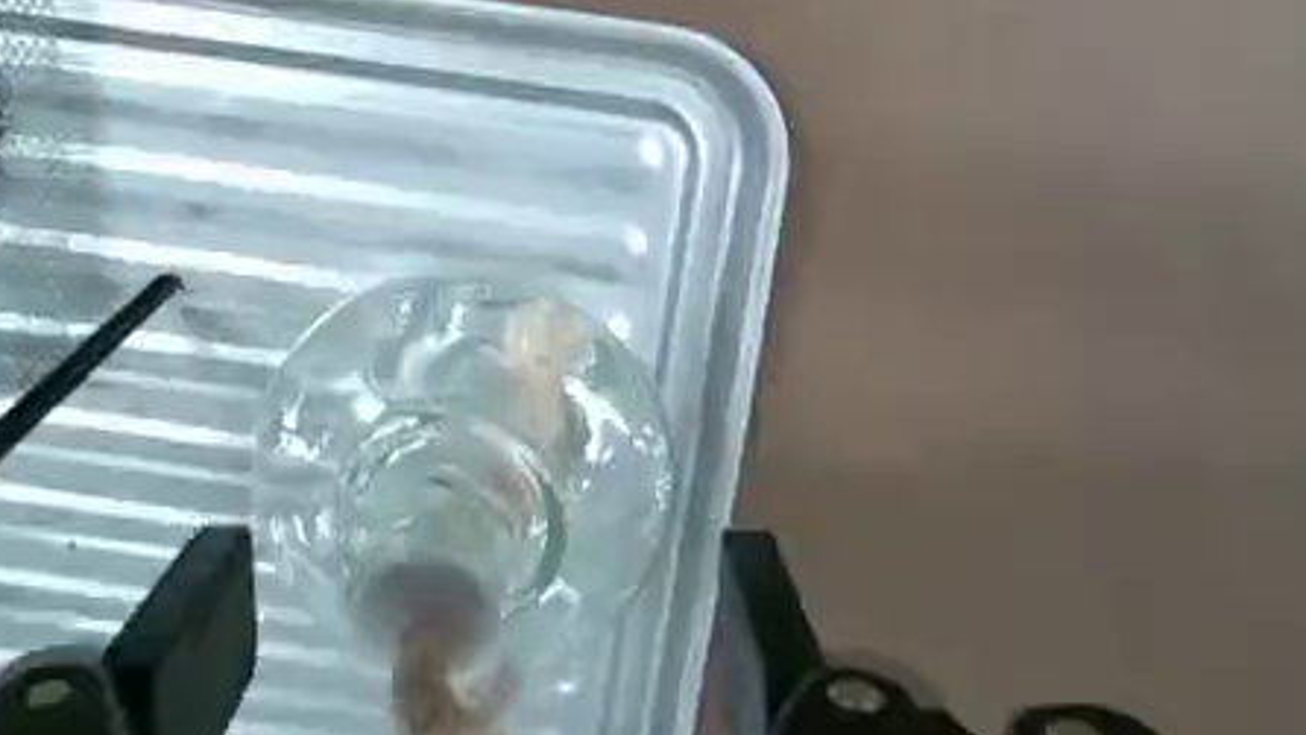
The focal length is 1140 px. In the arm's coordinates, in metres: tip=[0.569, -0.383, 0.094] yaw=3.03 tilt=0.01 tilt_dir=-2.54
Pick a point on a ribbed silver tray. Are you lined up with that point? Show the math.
Ribbed silver tray: at (698, 165)
Spot straight below the gripper: (489, 571)
Error right in the picture ≈ 0.039 m
Error up in the picture ≈ 0.048 m
Picture right, in the arm's axes = (cos(yaw), sin(yaw)) = (cos(3.03), sin(3.03)) = (-0.994, 0.111)
Picture up, in the arm's axes = (-sin(yaw), cos(yaw)) = (-0.111, -0.994)
Move = error right × picture right + error up × picture up = 0.039 × (-0.994, 0.111) + 0.048 × (-0.111, -0.994) = (-0.044, -0.043) m
New position = tip + move = (0.569, -0.383) + (-0.044, -0.043) = (0.525, -0.426) m
Length of the move = √((-0.044)² + (-0.043)²) = 0.062 m
Lined up (within 0.02 m)? 0.062 ≥ 0.02, so no
